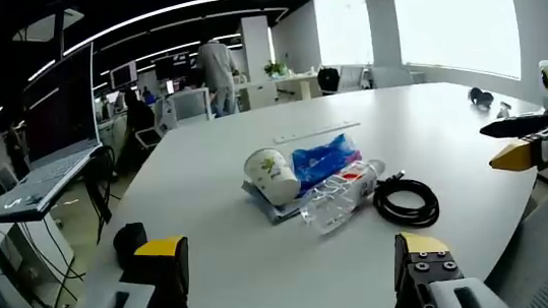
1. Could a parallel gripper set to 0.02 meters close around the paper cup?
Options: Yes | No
No
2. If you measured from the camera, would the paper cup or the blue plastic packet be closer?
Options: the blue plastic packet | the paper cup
the paper cup
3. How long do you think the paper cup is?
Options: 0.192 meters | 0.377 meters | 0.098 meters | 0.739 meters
0.098 meters
